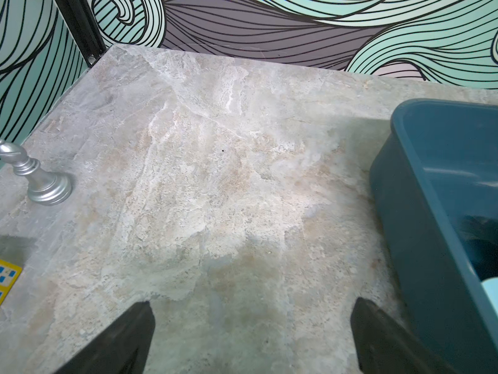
Left/right offset of the silver chess bishop at (34, 175) with respect to the end effector?
left by 16.9cm

Wrist camera view: which way, up or down, to aim the gripper at the silver chess bishop at (34, 175)?
up

How much does the wrist need to advance for the fingertips to be even with the silver chess bishop at (34, 175)?
8.7cm

